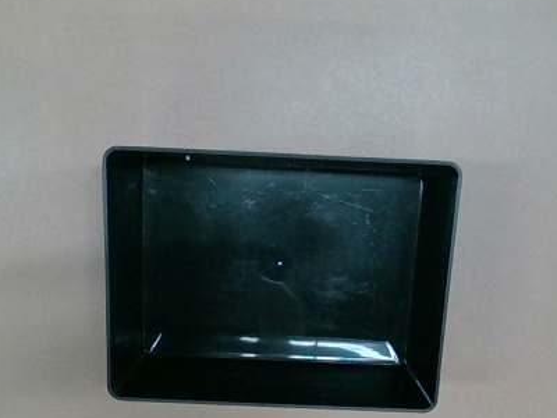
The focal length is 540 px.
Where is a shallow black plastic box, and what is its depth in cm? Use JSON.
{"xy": [276, 279], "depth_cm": 59.9}
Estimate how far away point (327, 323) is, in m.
0.610
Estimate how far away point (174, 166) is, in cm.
57.1
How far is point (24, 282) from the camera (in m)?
0.599
